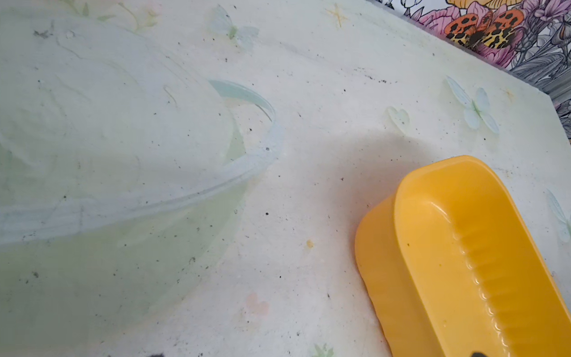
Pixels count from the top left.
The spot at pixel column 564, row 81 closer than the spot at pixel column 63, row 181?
No.

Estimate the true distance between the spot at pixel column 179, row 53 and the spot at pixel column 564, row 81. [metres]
0.802 metres.

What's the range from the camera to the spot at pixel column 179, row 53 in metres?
0.255 metres.

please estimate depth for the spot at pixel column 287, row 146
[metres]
0.262 metres.

